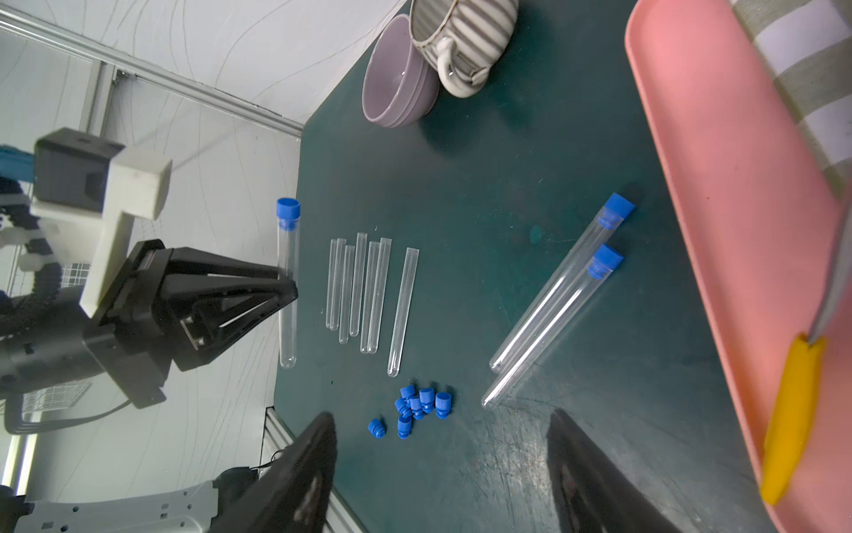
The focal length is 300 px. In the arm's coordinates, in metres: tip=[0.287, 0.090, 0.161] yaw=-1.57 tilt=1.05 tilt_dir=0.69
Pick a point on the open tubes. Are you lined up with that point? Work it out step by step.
Open tubes: at (357, 285)
Going straight down, the gripper lands at: (616, 389)
Error right in the image ≈ -0.361 m
Error up in the image ≈ 0.112 m
Image right, in the arm's axes = (cos(yaw), sin(yaw)) = (cos(-1.57), sin(-1.57)) = (0.001, -1.000)
Image up, in the arm's axes = (-sin(yaw), cos(yaw)) = (1.000, 0.001)
Move = error right · image right + error up · image up = -0.361 · (0.001, -1.000) + 0.112 · (1.000, 0.001) = (0.112, 0.361) m
New position = tip + move = (0.287, 0.090) + (0.112, 0.361) = (0.399, 0.451) m
Length of the move = √(0.112² + 0.361²) = 0.378 m
Lined up (within 0.02 m)? 0.378 ≥ 0.02, so no
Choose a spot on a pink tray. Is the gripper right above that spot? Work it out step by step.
Pink tray: at (700, 184)
Going straight down, the gripper lands at: (616, 389)
Error right in the image ≈ 0.063 m
Error up in the image ≈ 0.109 m
Image right, in the arm's axes = (cos(yaw), sin(yaw)) = (cos(-1.57), sin(-1.57)) = (0.001, -1.000)
Image up, in the arm's axes = (-sin(yaw), cos(yaw)) = (1.000, 0.001)
Move = error right · image right + error up · image up = 0.063 · (0.001, -1.000) + 0.109 · (1.000, 0.001) = (0.109, -0.063) m
New position = tip + move = (0.287, 0.090) + (0.109, -0.063) = (0.396, 0.027) m
Length of the move = √(0.109² + (-0.063)²) = 0.126 m
Lined up (within 0.02 m)? 0.126 ≥ 0.02, so no
